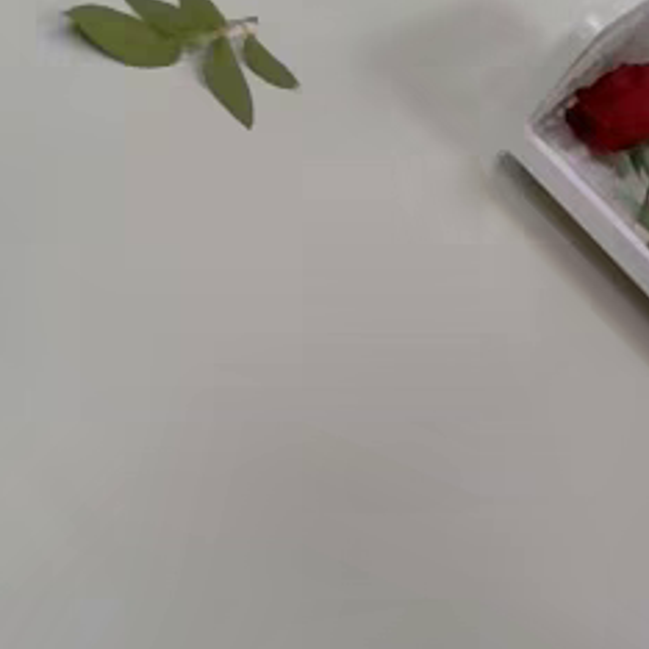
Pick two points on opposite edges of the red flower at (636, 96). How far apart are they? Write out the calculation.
Physical size ≈ 6.7 cm
Endpoints: (630, 65), (648, 146)
Size in the image = √((648 − 630)² + (146 − 65)²) = 83 px
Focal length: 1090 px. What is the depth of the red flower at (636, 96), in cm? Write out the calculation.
Distance from the camera = focal length × physical size / size in the image = 1090 × 6.7 / 83 = 88.0 cm
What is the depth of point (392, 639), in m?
0.496
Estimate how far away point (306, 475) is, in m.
0.524
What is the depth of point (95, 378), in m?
0.484
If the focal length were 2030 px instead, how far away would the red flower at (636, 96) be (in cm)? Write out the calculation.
Distance from the camera = focal length × physical size / size in the image = 2030 × 6.7 / 83 = 163.9 cm
